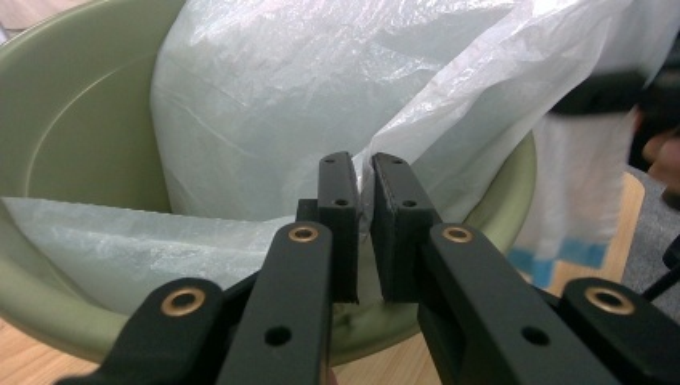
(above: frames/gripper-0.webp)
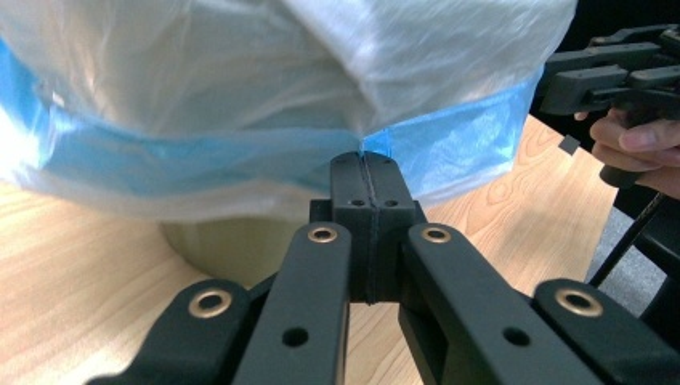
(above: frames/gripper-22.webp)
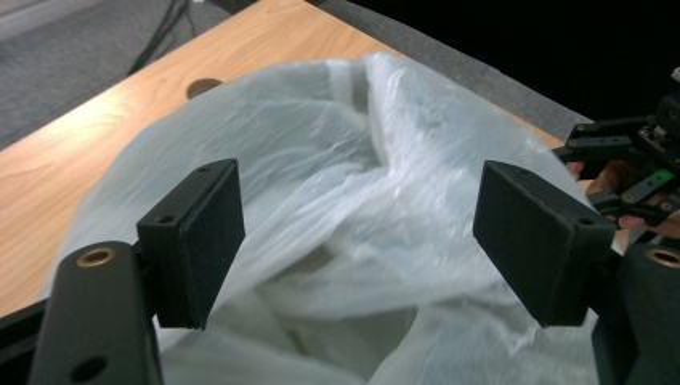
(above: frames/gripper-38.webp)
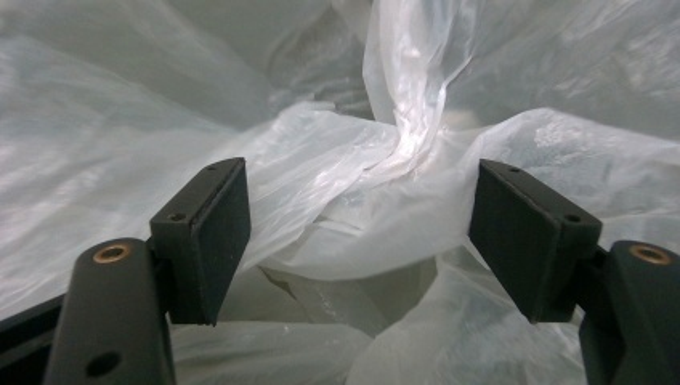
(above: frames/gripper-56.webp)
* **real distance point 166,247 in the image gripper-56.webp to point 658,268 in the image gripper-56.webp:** 0.09 metres
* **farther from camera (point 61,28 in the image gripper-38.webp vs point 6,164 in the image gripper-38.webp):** point 61,28 in the image gripper-38.webp
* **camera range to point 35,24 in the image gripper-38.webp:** 1.30 metres
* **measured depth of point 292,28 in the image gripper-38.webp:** 0.52 metres
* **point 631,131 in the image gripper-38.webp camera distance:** 0.29 metres
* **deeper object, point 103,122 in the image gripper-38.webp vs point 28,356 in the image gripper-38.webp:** point 103,122 in the image gripper-38.webp
